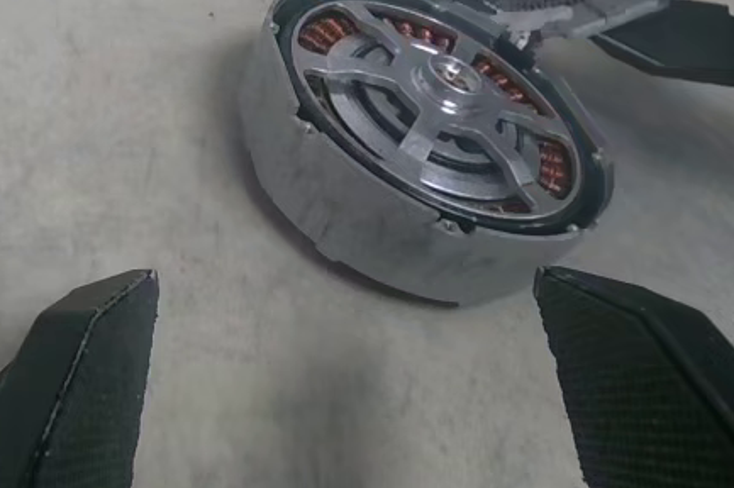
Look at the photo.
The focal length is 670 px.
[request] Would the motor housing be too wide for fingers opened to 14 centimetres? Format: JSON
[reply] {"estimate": false}
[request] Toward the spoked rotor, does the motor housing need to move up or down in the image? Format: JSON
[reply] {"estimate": "up"}
